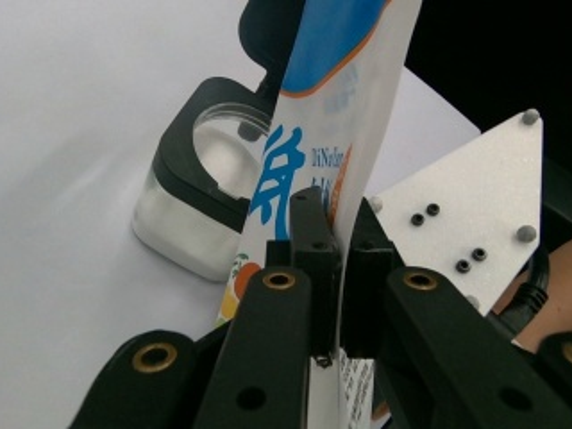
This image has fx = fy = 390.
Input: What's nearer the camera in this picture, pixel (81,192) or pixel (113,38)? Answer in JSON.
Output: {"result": "pixel (81,192)"}
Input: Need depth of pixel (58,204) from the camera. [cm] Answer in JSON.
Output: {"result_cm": 21.3}
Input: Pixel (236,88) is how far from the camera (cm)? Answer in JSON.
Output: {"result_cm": 20.2}
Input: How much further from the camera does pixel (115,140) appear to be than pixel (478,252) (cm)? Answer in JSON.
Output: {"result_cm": 12.2}
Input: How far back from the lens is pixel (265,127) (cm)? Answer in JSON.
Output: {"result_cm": 21.4}
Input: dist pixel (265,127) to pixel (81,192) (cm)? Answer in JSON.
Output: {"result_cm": 11.2}
